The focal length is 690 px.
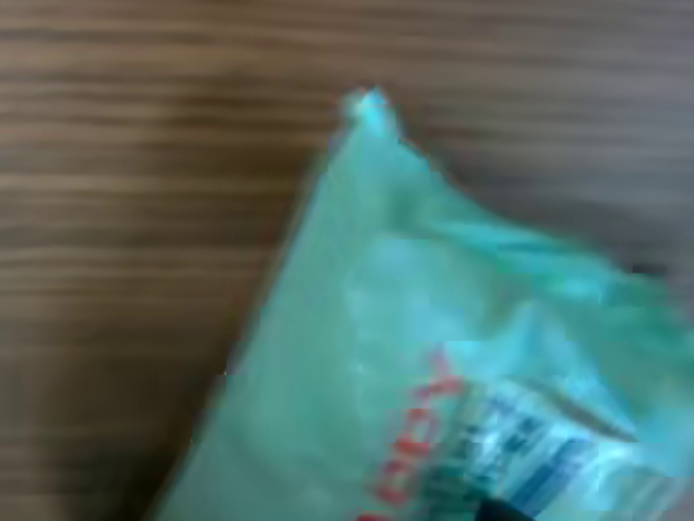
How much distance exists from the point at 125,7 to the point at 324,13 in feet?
0.096

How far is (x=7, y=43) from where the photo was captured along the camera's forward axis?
0.301ft

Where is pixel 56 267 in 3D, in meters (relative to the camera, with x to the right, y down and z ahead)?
(-0.046, 0.001, 0.102)

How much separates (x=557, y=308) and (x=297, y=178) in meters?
0.042

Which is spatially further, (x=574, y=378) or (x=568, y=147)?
(x=568, y=147)

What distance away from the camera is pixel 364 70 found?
0.353 feet

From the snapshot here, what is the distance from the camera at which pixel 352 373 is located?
0.296 ft

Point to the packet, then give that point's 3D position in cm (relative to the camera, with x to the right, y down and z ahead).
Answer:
[439,433], at (1.1, 2.2, 9.1)

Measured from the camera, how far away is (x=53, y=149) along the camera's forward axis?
9.7 centimetres

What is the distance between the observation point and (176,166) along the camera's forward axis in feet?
0.339

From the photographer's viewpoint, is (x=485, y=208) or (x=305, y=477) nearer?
(x=305, y=477)

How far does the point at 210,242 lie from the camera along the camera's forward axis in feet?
0.354

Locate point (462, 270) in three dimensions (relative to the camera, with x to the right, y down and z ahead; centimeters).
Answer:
(1.4, 0.1, 9.1)

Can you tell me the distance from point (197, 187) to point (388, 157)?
0.096 feet

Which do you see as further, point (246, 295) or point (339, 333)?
point (246, 295)

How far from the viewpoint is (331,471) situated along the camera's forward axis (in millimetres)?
92

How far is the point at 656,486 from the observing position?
104mm
